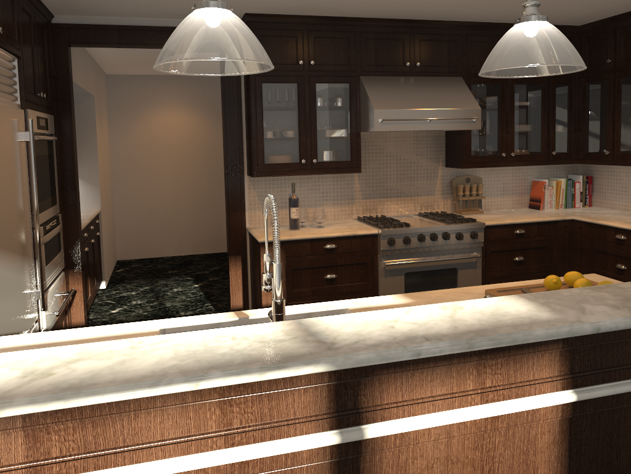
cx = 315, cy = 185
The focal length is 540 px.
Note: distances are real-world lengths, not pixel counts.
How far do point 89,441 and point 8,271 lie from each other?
183 centimetres

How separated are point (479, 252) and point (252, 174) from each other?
77.0 inches

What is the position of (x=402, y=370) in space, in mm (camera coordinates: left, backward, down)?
(-216, -1359, 462)

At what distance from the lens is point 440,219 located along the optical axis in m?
4.66

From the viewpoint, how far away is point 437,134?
4983 millimetres

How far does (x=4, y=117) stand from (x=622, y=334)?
9.26 ft

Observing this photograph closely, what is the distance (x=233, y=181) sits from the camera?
178 inches

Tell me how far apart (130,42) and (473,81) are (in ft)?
9.35

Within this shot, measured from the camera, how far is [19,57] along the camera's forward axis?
10.3ft

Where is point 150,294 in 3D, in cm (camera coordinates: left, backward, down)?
(178, -589, 118)

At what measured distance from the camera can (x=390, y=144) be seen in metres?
4.87

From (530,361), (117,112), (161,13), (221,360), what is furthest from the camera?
(117,112)

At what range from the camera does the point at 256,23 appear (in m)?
4.18

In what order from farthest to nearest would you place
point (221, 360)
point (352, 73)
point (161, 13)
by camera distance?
point (352, 73)
point (161, 13)
point (221, 360)

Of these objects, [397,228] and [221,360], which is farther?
[397,228]

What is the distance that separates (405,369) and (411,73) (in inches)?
139

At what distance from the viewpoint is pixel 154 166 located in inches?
305

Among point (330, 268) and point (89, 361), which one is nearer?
point (89, 361)

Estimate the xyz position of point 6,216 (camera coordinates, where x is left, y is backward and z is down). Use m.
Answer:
(1.53, -2.70, 0.16)

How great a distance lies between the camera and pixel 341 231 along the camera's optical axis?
4223 mm

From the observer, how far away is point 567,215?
473 centimetres

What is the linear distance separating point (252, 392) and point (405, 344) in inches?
15.6

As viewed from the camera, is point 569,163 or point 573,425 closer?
point 573,425
